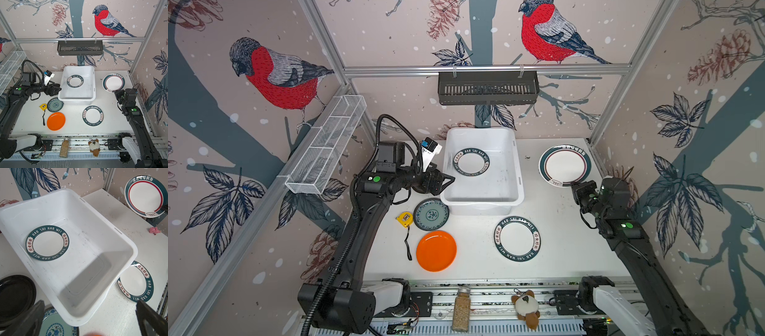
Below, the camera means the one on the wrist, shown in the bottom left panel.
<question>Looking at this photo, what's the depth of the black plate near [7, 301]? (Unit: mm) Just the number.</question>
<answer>309</answer>
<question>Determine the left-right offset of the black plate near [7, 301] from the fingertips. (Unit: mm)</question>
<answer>269 to the left</answer>
